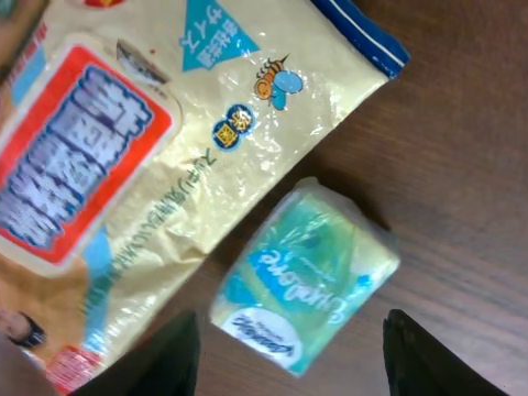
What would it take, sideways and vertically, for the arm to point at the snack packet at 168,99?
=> left: 1.9 in / up: 1.9 in
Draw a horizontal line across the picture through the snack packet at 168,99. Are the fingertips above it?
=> no
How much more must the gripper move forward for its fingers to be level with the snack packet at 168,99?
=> about 2.8 in
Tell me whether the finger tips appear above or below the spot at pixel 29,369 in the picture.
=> above
